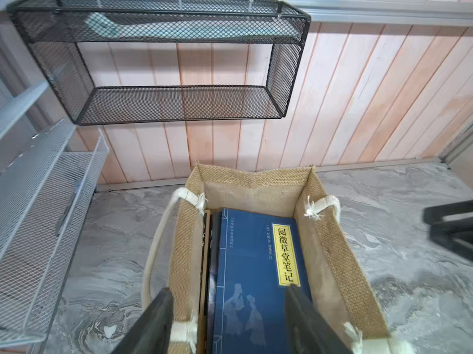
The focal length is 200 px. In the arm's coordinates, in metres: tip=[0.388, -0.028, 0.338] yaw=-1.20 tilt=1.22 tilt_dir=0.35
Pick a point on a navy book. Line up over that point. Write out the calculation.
Navy book: at (260, 256)
Going straight down, the gripper lands at: (224, 340)
Error right in the picture ≈ 0.052 m
Error up in the picture ≈ 0.092 m
Picture right, in the arm's axes = (cos(yaw), sin(yaw)) = (cos(-1.20), sin(-1.20)) = (0.362, -0.932)
Picture up, in the arm's axes = (-sin(yaw), cos(yaw)) = (0.932, 0.362)
Move = error right × picture right + error up × picture up = 0.052 × (0.362, -0.932) + 0.092 × (0.932, 0.362) = (0.105, -0.015) m
Goal = tip + move = (0.388, -0.028) + (0.105, -0.015) = (0.493, -0.043) m
Length of the move = √(0.105² + (-0.015)²) = 0.106 m
Lined up to begin with (within 0.02 m)? 0.106 ≥ 0.02, so no
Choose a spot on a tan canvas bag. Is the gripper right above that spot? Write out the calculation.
Tan canvas bag: at (274, 192)
Going straight down, the gripper lands at: (224, 340)
Error right in the picture ≈ 0.074 m
Error up in the picture ≈ 0.165 m
Picture right, in the arm's axes = (cos(yaw), sin(yaw)) = (cos(-1.20), sin(-1.20)) = (0.362, -0.932)
Picture up, in the arm's axes = (-sin(yaw), cos(yaw)) = (0.932, 0.362)
Move = error right × picture right + error up × picture up = 0.074 × (0.362, -0.932) + 0.165 × (0.932, 0.362) = (0.181, -0.009) m
Goal = tip + move = (0.388, -0.028) + (0.181, -0.009) = (0.569, -0.037) m
Length of the move = √(0.181² + (-0.009)²) = 0.181 m
Lined up (within 0.02 m)? 0.181 ≥ 0.02, so no
